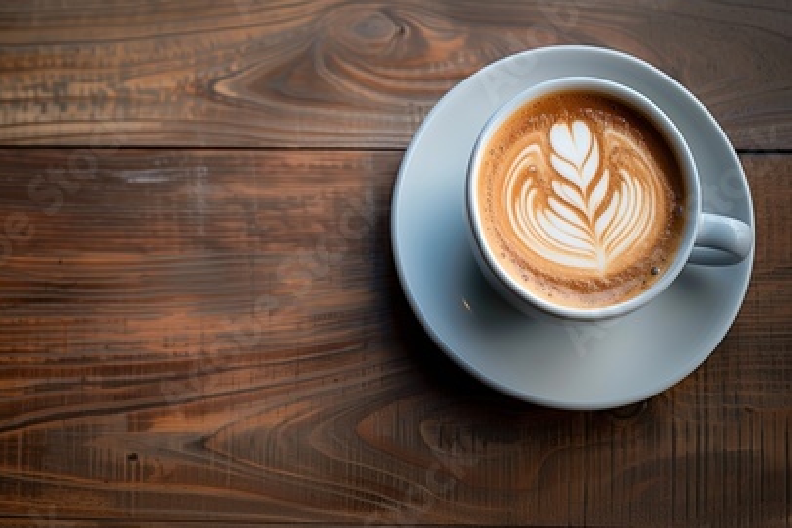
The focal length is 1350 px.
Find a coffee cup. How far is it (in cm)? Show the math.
Pixel: (588, 203)
Edges: (470, 156), (741, 260)
Size in pixels = √((741 − 470)² + (260 − 156)²) = 290 px
Actual size ≈ 12.1 cm
Distance = focal length × actual size / size in pixels = 1350 × 12.1 / 290 = 56.3 cm
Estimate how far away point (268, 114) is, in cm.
63.0
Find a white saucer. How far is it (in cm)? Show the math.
Pixel: (547, 344)
Edges: (425, 120), (684, 375)
Size in pixels = √((684 − 425)² + (375 − 120)²) = 363 px
Actual size ≈ 15.6 cm
Distance = focal length × actual size / size in pixels = 1350 × 15.6 / 363 = 58.0 cm
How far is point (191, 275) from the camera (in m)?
0.62
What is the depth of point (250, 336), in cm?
61.7
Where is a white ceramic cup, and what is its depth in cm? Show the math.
Pixel: (692, 238)
Edges: (466, 185), (751, 236)
Size in pixels = √((751 − 466)² + (236 − 185)²) = 290 px
Actual size ≈ 11.7 cm
Distance = focal length × actual size / size in pixels = 1350 × 11.7 / 290 = 54.5 cm
